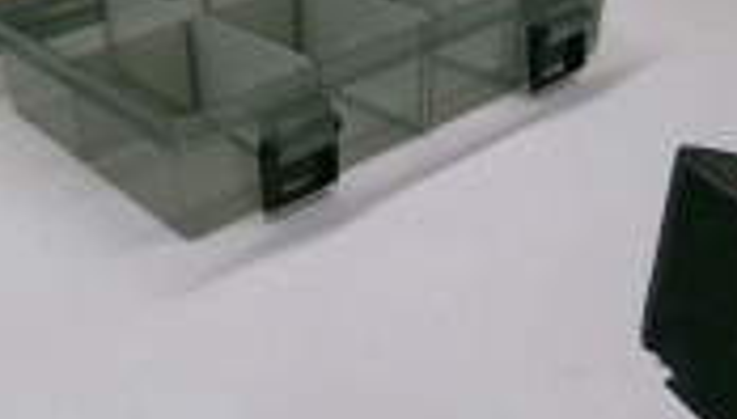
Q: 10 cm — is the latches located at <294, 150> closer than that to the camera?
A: No.
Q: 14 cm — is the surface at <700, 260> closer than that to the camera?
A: Yes.
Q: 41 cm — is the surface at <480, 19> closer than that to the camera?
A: Yes.
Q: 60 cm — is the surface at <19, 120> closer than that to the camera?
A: Yes.
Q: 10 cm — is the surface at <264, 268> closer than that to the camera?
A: No.
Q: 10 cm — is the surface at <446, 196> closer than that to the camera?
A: No.
